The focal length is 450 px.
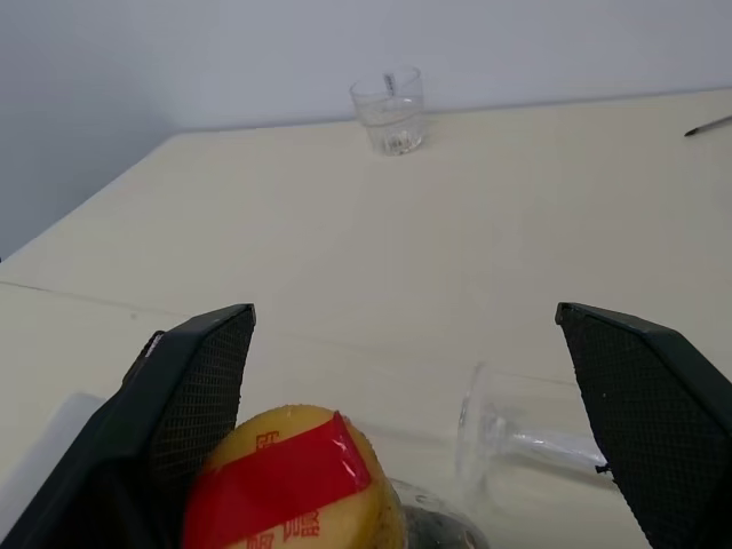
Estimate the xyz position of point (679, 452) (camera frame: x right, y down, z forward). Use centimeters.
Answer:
(4.6, 2.5, 6.4)

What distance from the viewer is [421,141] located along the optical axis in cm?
55.1

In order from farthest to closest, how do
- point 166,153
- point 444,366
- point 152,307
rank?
1. point 166,153
2. point 152,307
3. point 444,366

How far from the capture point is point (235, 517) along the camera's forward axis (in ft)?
0.203

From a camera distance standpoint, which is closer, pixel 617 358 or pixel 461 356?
pixel 617 358

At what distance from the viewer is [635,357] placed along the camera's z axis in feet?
0.244

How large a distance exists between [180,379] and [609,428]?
7.5cm

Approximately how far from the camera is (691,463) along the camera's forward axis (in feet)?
0.205

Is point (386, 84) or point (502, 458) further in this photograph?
point (386, 84)

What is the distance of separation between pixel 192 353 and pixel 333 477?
28 mm

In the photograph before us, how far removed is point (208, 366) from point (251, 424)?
0.012 m

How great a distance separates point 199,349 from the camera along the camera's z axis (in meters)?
0.072

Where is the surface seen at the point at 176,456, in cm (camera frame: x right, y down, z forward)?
(-2.5, 2.5, 6.2)

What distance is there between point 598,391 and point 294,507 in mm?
61

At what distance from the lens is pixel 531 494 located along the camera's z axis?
229 millimetres

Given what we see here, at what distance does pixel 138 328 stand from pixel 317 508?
0.410 metres

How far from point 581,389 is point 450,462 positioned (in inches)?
6.96

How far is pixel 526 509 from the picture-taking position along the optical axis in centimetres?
22.4

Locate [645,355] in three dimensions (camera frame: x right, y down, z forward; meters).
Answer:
(0.046, 0.013, 0.072)

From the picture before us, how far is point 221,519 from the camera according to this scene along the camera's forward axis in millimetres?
62

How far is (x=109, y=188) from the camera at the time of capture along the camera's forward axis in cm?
72.6

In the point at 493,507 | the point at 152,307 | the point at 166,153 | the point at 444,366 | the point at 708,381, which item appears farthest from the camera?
the point at 166,153

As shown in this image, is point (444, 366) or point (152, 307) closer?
point (444, 366)
